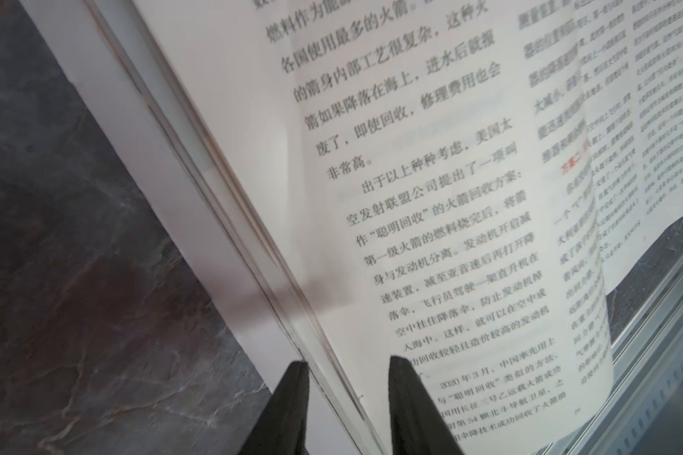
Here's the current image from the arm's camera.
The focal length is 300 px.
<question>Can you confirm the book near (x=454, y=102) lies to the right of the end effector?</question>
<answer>yep</answer>
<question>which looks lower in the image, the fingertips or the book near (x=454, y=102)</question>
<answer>the fingertips</answer>
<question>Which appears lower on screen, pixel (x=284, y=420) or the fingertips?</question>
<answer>pixel (x=284, y=420)</answer>
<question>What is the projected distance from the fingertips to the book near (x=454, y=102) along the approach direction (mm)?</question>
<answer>35 mm</answer>
